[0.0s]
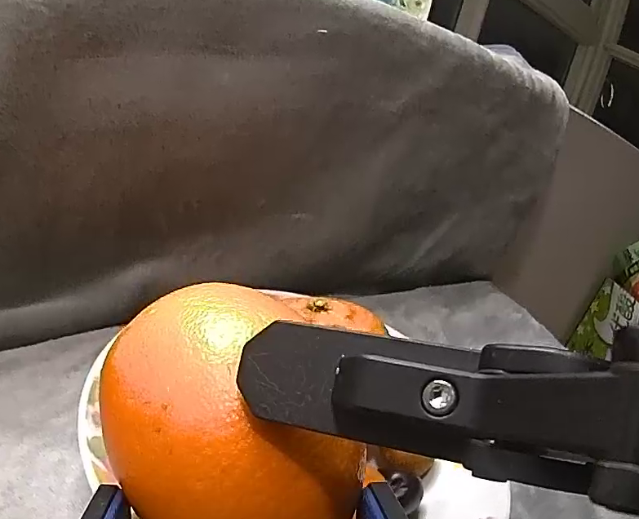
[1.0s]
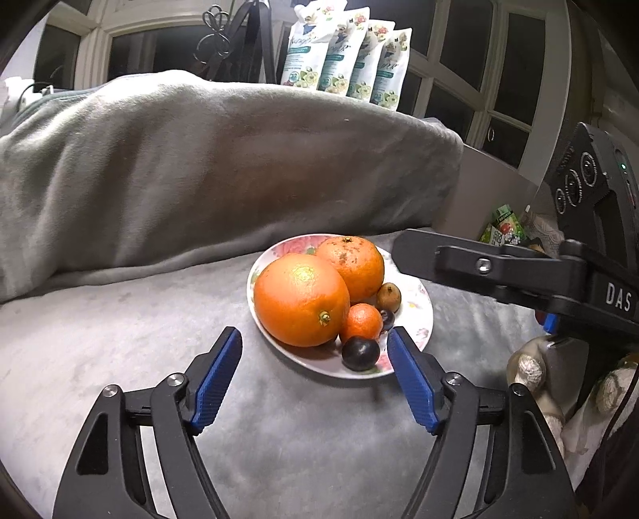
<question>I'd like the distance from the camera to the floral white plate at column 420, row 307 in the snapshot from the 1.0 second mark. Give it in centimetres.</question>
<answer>Close to 22.6 centimeters.</answer>
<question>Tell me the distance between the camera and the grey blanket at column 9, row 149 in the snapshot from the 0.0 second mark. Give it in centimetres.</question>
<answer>Roughly 17.4 centimeters.</answer>
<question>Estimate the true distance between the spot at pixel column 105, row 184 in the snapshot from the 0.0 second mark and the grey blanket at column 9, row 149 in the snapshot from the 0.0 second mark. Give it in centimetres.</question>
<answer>approx 5.0 centimeters</answer>
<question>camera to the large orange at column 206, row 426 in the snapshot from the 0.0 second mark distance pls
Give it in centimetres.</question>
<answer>9.2 centimeters, roughly.</answer>
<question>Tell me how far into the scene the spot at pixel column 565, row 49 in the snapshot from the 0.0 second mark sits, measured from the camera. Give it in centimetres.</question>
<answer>160.2 centimeters.</answer>
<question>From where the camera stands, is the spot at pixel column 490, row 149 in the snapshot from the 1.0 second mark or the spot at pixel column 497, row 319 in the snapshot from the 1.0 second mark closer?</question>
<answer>The spot at pixel column 497, row 319 in the snapshot from the 1.0 second mark is closest.</answer>
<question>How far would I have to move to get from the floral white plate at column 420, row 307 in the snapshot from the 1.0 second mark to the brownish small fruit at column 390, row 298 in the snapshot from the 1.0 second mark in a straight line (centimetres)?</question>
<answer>Estimated: 3.4 centimeters.</answer>
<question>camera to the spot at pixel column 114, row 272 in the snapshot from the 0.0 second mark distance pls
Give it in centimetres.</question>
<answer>24.8 centimeters from the camera.</answer>
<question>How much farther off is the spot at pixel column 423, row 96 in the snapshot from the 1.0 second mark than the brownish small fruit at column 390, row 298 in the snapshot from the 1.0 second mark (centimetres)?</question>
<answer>Something like 82.7 centimeters.</answer>
